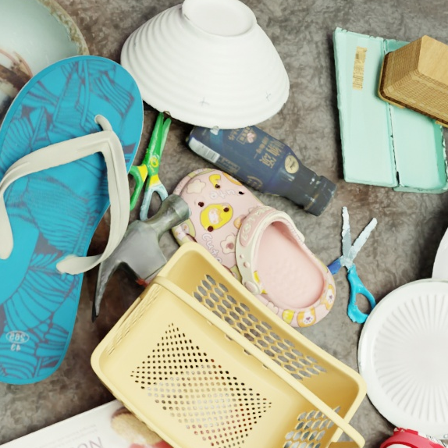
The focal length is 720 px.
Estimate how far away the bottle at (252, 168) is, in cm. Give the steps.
Edge pixels: (195, 126), (327, 205)
Actual size ≈ 15.9 cm
Apparent size = √((327 - 195)² + (205 - 126)²) = 154 px
Depth = focal length · actual size / apparent size = 720 · 15.9 / 154 = 74.3 cm
